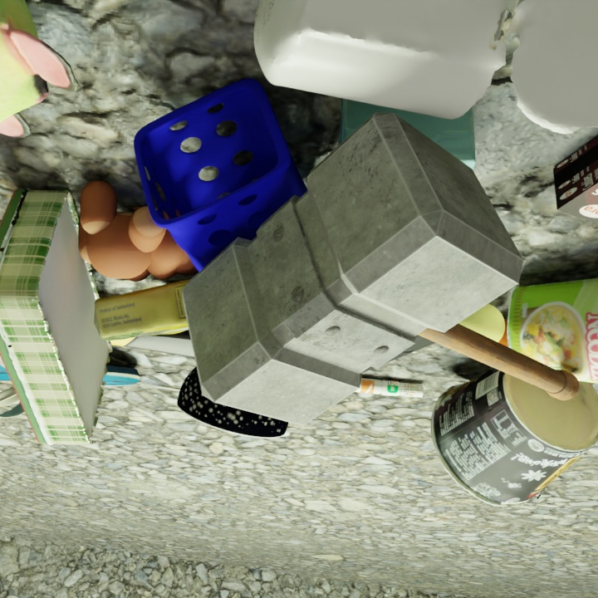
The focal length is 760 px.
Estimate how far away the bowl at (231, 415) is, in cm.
80.6
